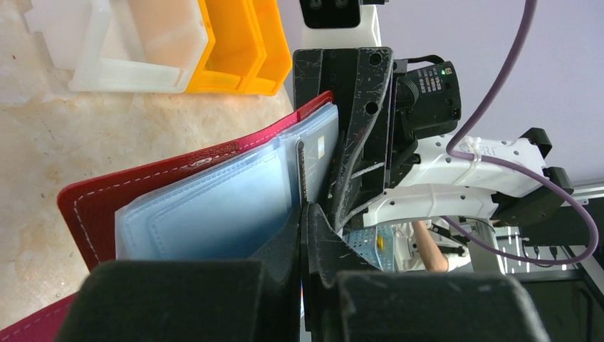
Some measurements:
> distance from camera to the card at (302, 171)? No need to be exact.
approx. 0.15 meters
> Check: the white tray at (121, 75) lies to the left of the end effector? Write 1 for yes and 0 for no.
1
> remaining fingertip advance to the white tray at (121, 75)? No need to be exact.
approx. 0.15 meters
> hand lined up w/ the card at (302, 171) to within 0.03 meters? Write 1 for yes and 0 for no.
1
